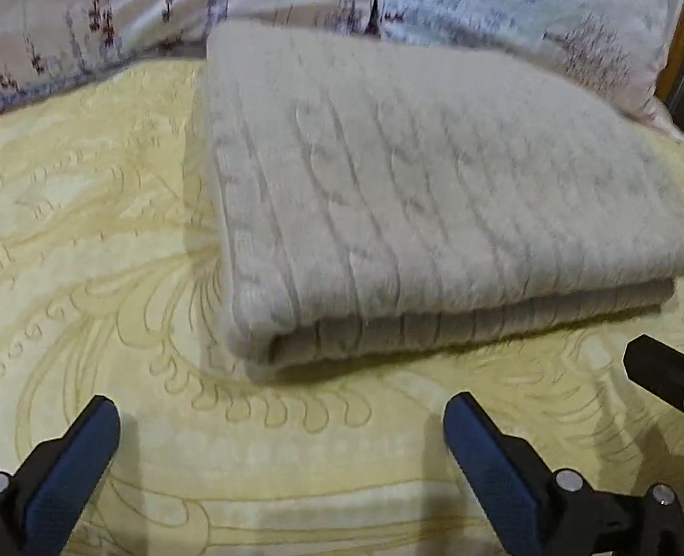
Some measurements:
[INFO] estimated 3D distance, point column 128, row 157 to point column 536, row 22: 353 millimeters.
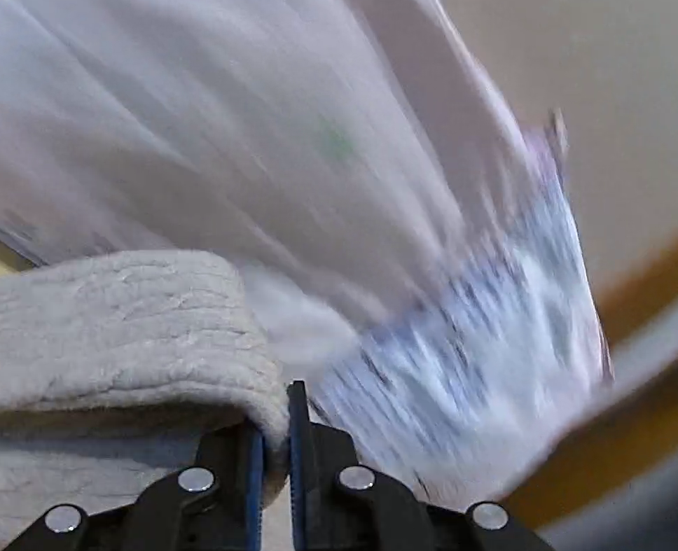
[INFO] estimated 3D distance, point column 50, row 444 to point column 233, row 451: 71 millimeters.
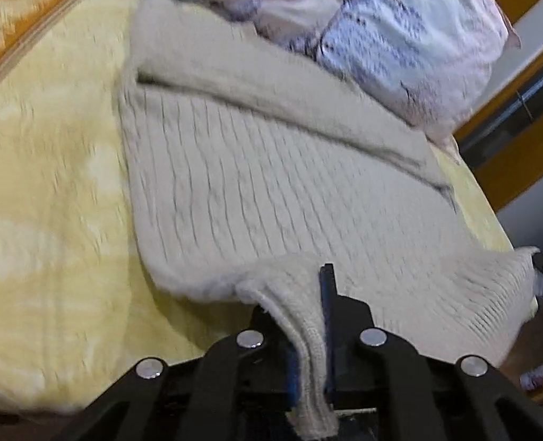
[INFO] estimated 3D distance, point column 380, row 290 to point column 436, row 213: 223 millimeters.
